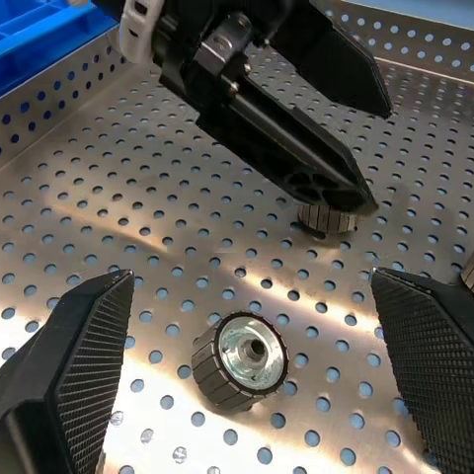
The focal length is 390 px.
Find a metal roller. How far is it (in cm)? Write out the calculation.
Location: (239, 357)
Opposite edges: (198, 384), (281, 339)
Size in the image = √((281 - 198)² + (384 - 339)²) = 94 px
Actual size ≈ 4.1 cm
Depth = focal length · actual size / size in the image = 390 · 4.1 / 94 = 17.0 cm
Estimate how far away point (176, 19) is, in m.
0.150
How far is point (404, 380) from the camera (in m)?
0.087
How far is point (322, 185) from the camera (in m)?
0.172
